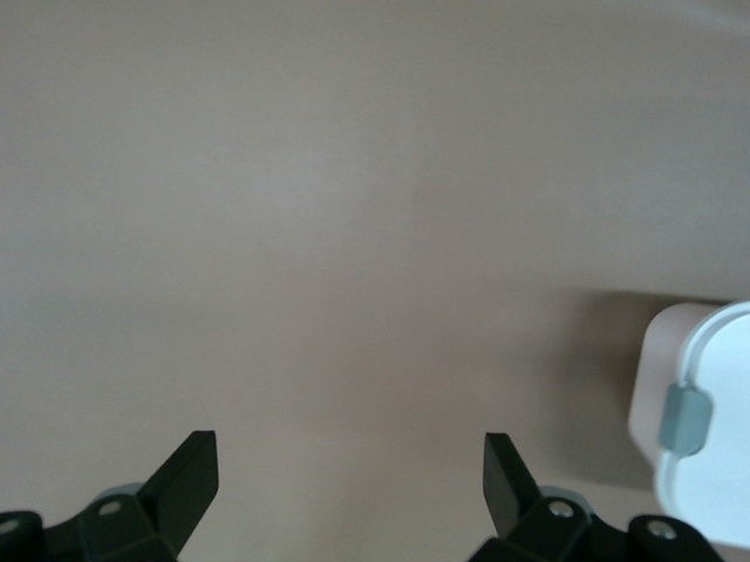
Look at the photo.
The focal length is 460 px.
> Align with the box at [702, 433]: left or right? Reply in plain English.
It's right for the box at [702, 433].
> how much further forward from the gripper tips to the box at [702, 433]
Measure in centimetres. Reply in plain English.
It's 24.6 centimeters.
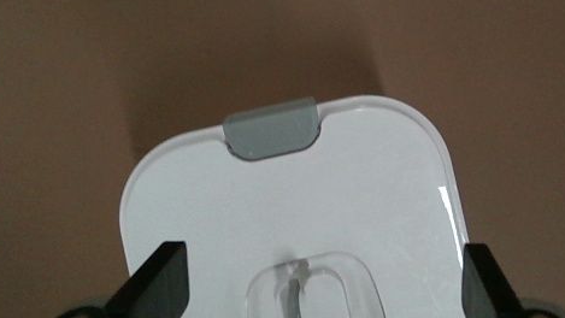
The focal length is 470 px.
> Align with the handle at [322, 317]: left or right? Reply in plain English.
It's left for the handle at [322, 317].
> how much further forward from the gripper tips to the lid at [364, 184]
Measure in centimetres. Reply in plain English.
It's 16.2 centimeters.
